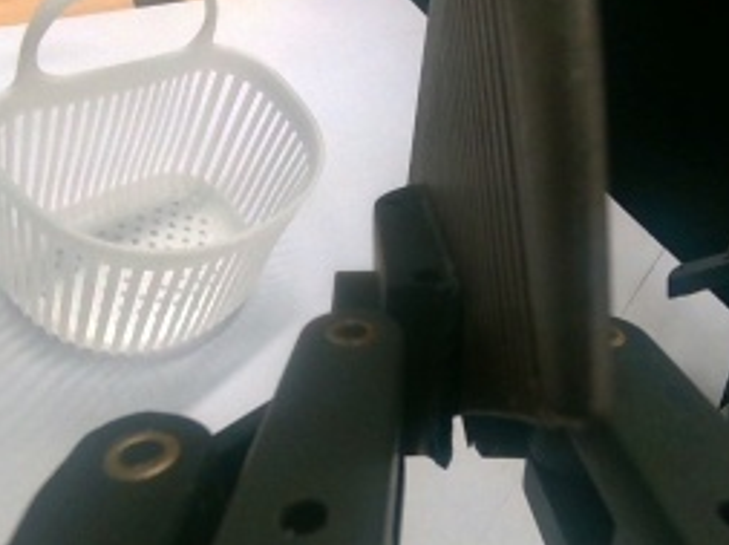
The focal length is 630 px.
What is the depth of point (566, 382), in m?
0.066
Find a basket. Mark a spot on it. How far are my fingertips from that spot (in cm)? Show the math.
Where the fingertips would meet: at (425, 273), depth ≈ 10.8 cm
Basket: at (154, 154), depth ≈ 32.2 cm
Forward = object depth - fingertip depth = 32.2 - 10.8 = 21.4 cm
Right of the fingertips ≈ -13.0 cm
Down from the fingertips ≈ -7.1 cm
Total distance = √(forward² + right² + down²) = √(21.4² + (-13.0)² + (-7.1)²) = 26.0 cm
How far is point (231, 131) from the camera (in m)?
0.324
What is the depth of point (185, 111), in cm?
30.9
